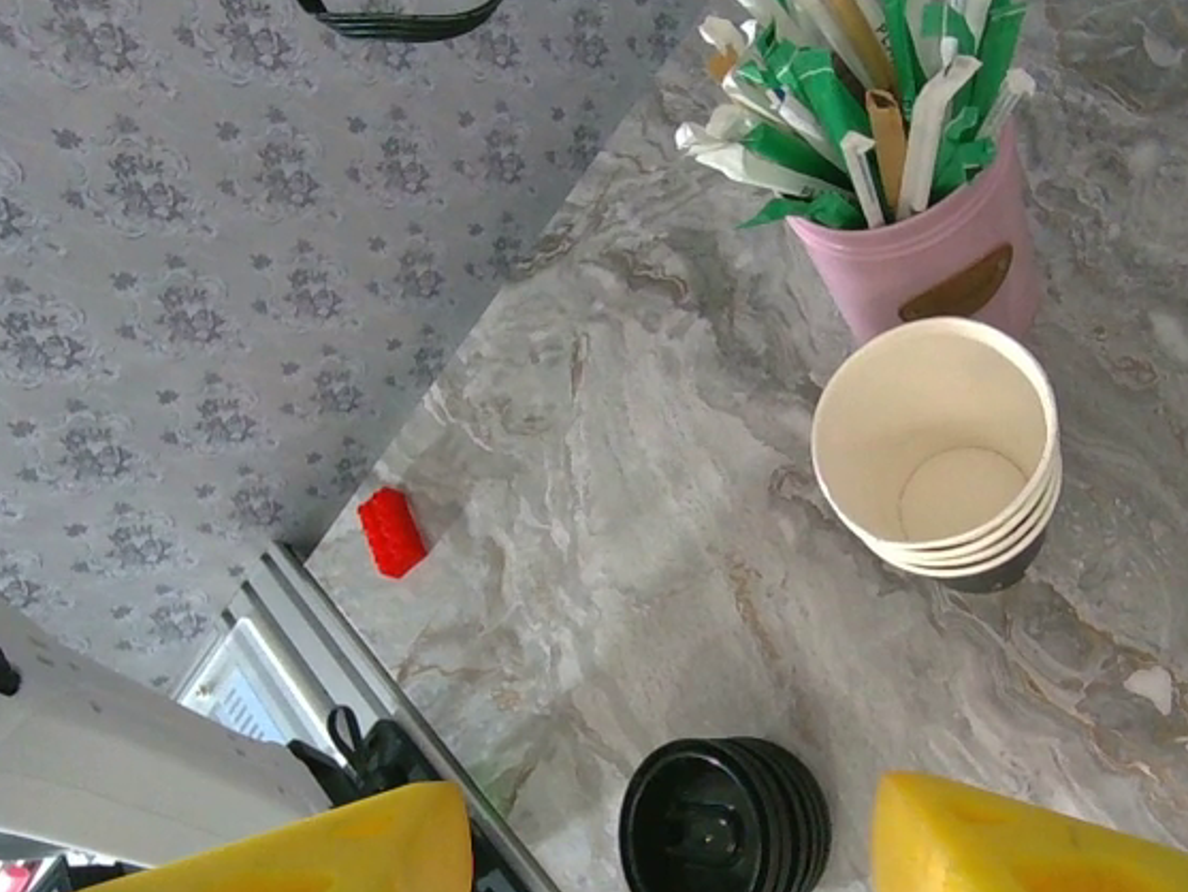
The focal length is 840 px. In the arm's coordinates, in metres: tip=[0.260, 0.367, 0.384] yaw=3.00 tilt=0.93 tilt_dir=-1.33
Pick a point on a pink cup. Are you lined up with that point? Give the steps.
Pink cup: pixel (954, 261)
Where the gripper would land if it went straight down: (1021, 835)
Offset right in the image: about 0.025 m (measured parallel to the ground, though from here the point appears left of the landing spot)
Offset up in the image: about 0.236 m
Image right, in the arm's axes = (cos(yaw), sin(yaw)) = (cos(3.00), sin(3.00)) = (-0.990, 0.141)
Image up, in the arm's axes = (-sin(yaw), cos(yaw)) = (-0.141, -0.990)
Move = offset right * image right + offset up * image up = 0.025 * (-0.990, 0.141) + 0.236 * (-0.141, -0.990) = (-0.058, -0.230) m
Target = tip + move = (0.260, 0.367) + (-0.058, -0.230) = (0.202, 0.137) m
Length of the move = sqrt((-0.058)^2 + (-0.230)^2) = 0.237 m
Lined up (within 0.02 m)? 0.237 >= 0.02, so no
